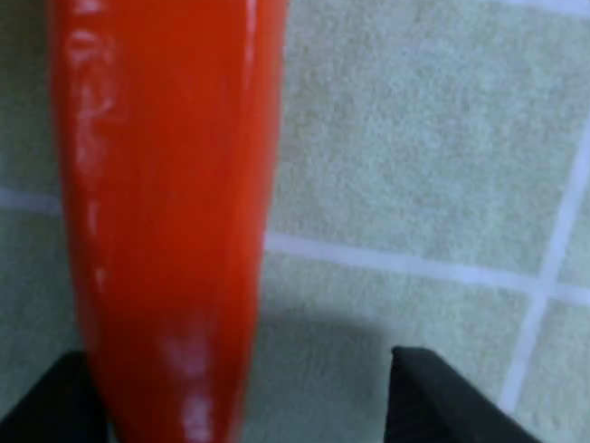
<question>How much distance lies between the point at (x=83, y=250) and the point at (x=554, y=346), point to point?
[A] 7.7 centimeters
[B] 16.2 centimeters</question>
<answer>[A] 7.7 centimeters</answer>
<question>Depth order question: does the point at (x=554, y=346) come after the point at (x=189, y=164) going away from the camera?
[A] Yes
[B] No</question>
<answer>[A] Yes</answer>
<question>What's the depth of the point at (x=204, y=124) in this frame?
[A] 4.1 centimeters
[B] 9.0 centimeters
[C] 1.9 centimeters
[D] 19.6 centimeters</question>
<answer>[B] 9.0 centimeters</answer>
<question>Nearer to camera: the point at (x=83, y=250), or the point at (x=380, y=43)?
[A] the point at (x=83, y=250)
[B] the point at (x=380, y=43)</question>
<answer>[A] the point at (x=83, y=250)</answer>
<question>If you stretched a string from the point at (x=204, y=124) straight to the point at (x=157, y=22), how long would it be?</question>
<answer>1.2 centimeters</answer>
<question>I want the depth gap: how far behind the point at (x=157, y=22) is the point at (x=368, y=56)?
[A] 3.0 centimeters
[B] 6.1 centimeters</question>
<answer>[A] 3.0 centimeters</answer>
